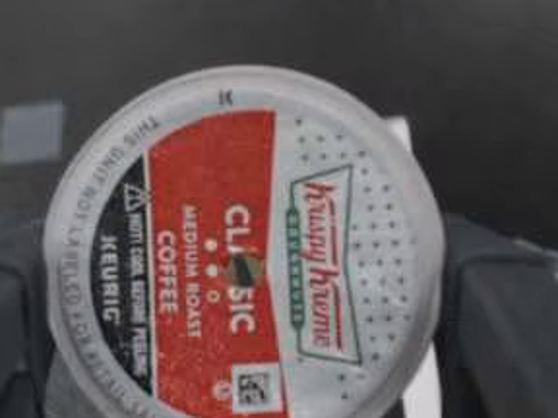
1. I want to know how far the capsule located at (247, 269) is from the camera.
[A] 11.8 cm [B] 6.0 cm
A
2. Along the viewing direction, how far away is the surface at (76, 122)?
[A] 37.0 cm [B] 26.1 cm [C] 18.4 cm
A
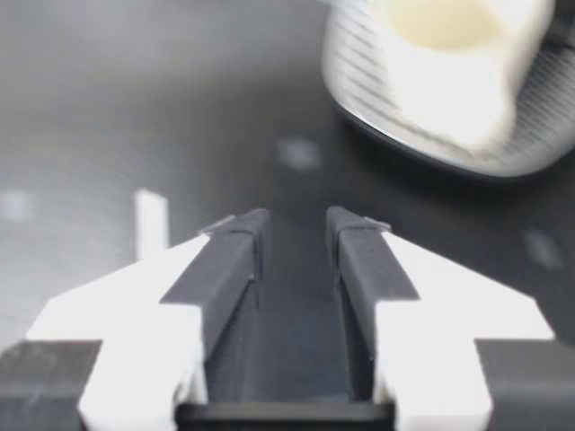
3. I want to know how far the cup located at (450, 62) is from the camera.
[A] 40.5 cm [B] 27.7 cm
B
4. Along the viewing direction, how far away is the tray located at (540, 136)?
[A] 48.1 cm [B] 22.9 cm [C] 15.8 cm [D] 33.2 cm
D
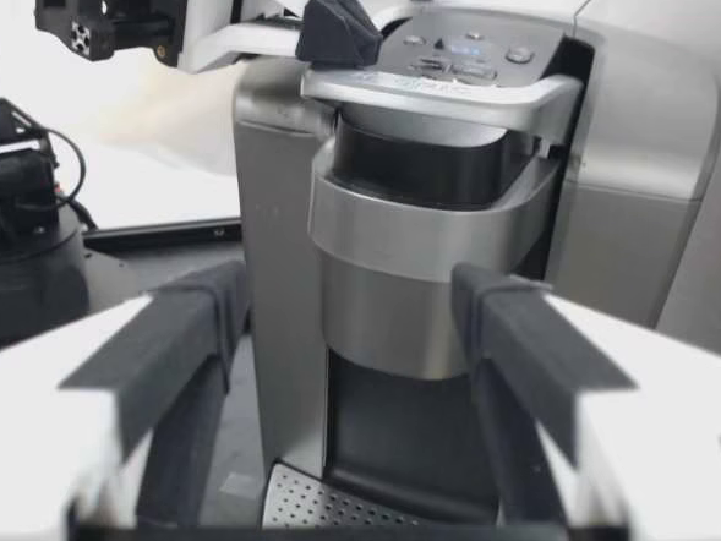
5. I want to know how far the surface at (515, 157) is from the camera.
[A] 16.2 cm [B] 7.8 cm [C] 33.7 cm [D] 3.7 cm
C
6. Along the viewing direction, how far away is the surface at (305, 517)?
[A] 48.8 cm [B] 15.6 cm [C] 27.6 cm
A
